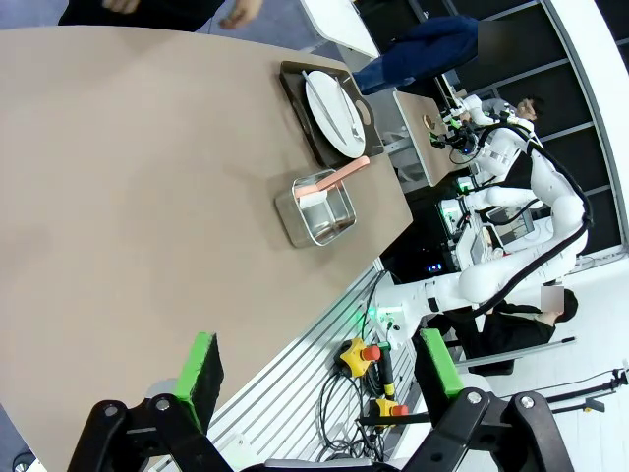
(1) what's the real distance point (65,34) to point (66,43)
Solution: about 18 millimetres
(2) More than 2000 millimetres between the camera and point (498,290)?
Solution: no
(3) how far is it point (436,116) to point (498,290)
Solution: about 2139 millimetres
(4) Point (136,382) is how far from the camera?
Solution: about 358 millimetres
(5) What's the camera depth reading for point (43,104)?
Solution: about 329 millimetres
